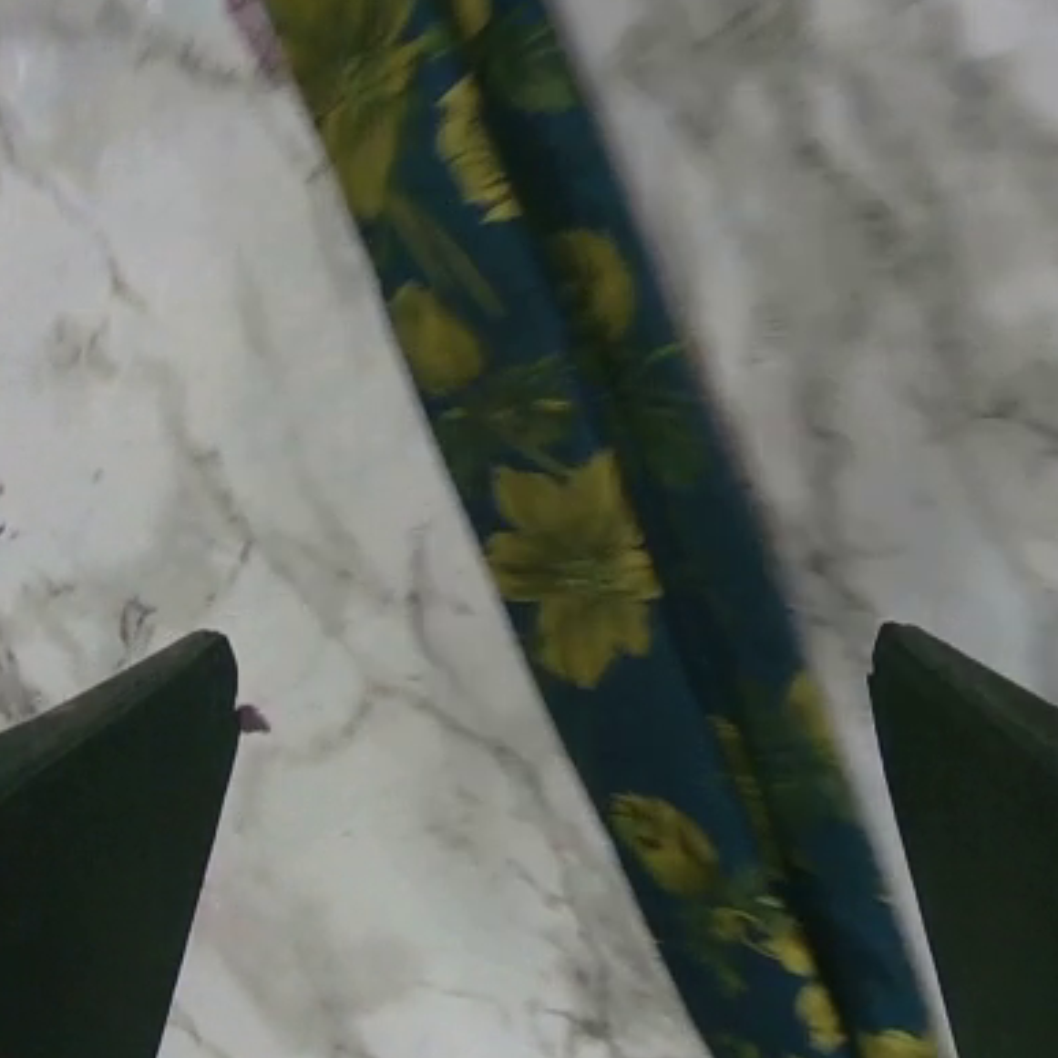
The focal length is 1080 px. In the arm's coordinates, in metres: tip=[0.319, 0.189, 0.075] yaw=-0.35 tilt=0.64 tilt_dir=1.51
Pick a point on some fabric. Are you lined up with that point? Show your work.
Fabric: at (602, 493)
Going straight down, the gripper lands at: (612, 556)
Error right in the image ≈ -0.002 m
Error up in the image ≈ 0.012 m
Image right, in the arm's axes = (cos(yaw), sin(yaw)) = (cos(-0.35), sin(-0.35)) = (0.939, -0.343)
Image up, in the arm's axes = (-sin(yaw), cos(yaw)) = (0.343, 0.939)
Move = error right · image right + error up · image up = -0.002 · (0.939, -0.343) + 0.012 · (0.343, 0.939) = (0.002, 0.012) m
Goal = tip + move = (0.319, 0.189) + (0.002, 0.012) = (0.321, 0.201) m
Distance to move = √(0.002² + 0.012²) = 0.012 m
Lined up (within 0.02 m)? 0.012 < 0.02, so yes
